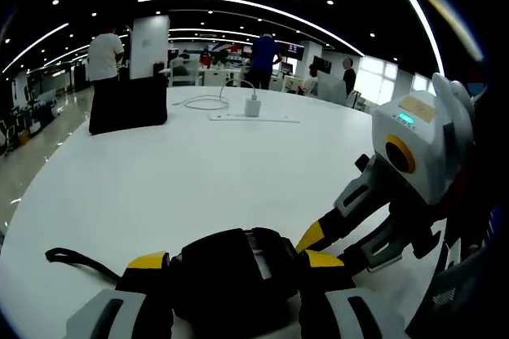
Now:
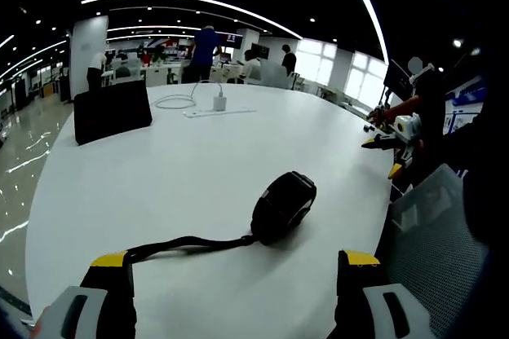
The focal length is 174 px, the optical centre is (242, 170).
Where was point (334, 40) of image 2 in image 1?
[395, 59]
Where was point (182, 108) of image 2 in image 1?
[211, 110]
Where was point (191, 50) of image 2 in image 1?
[252, 57]
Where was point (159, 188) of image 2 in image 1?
[127, 196]
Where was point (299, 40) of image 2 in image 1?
[361, 57]
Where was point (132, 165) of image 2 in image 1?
[120, 164]
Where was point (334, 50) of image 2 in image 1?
[395, 70]
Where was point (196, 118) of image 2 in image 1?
[220, 121]
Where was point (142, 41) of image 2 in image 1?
[206, 44]
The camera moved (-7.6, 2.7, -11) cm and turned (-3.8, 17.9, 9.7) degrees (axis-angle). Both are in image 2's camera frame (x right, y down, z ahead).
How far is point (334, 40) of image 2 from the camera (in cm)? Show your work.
Match in image 1: (395, 59)
Lens distortion: too large to triangulate
Depth ≈ 376.3 cm
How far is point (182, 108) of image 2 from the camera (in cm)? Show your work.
Match in image 1: (211, 110)
Lens distortion: too large to triangulate
Depth ≈ 57.4 cm
